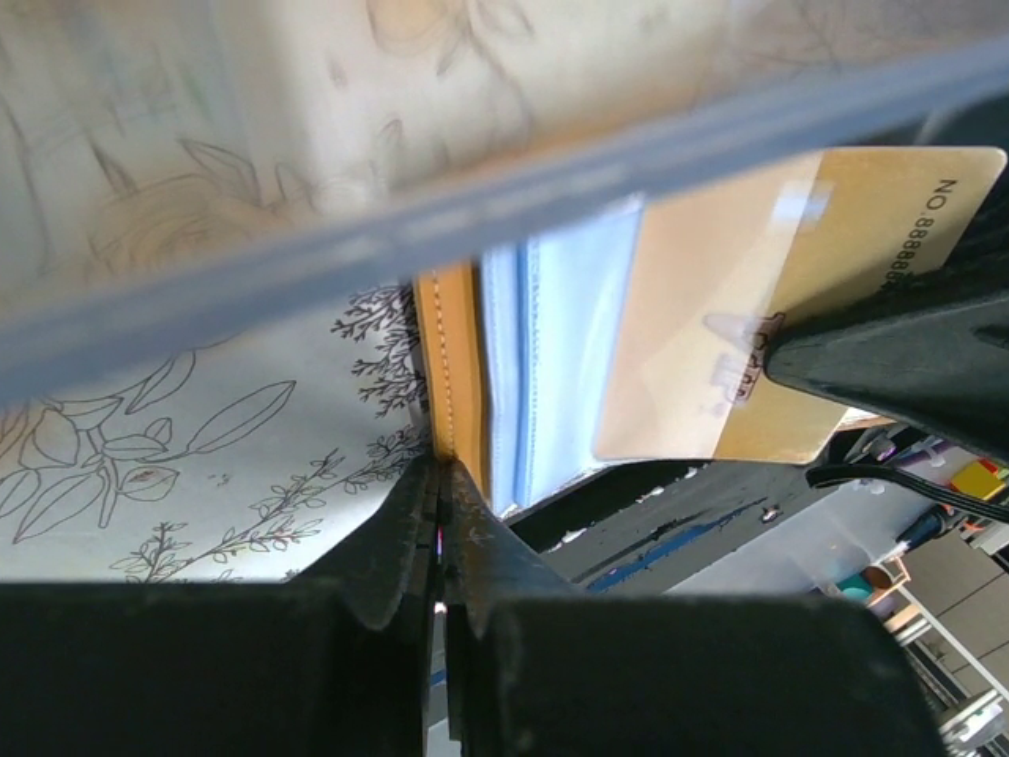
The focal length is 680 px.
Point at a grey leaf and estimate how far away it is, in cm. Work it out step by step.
Location: (254, 409)
Endpoints: (190, 450), (295, 384)
Size in pixels = √((295 − 190)² + (450 − 384)²) = 124 px
Actual size ≈ 2.0 cm
Depth = focal length × actual size ÷ size in pixels = 680 × 2.0 ÷ 124 = 11.0 cm
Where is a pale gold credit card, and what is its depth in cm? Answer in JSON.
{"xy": [779, 243], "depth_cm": 12.5}
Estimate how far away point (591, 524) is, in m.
0.227
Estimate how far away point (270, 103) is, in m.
0.078
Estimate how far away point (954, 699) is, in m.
3.543
